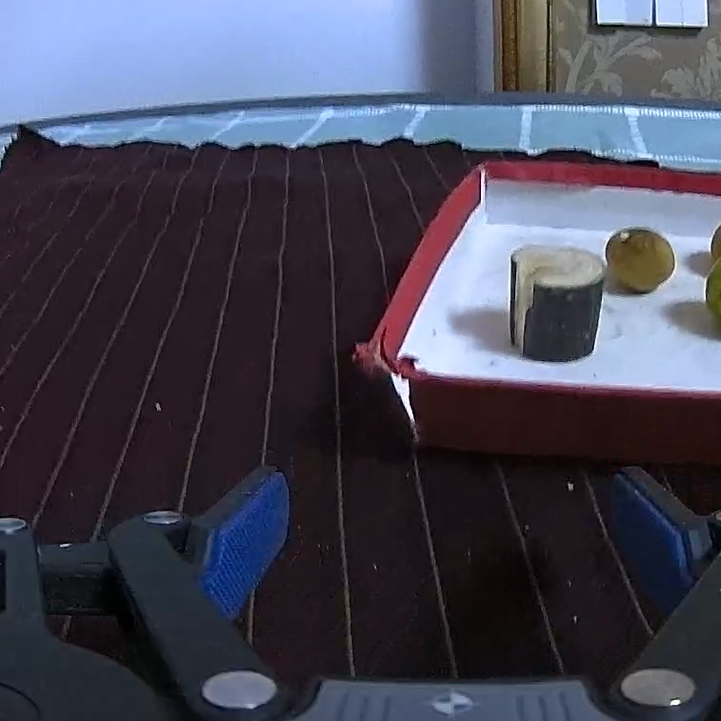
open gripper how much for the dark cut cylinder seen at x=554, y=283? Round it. Side to side, the width of the dark cut cylinder seen at x=554, y=283 is about 3 cm.
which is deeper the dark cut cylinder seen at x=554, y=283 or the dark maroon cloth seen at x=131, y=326 From the camera's viewpoint, the farther of the dark cut cylinder seen at x=554, y=283 and the dark maroon cloth seen at x=131, y=326 is the dark maroon cloth.
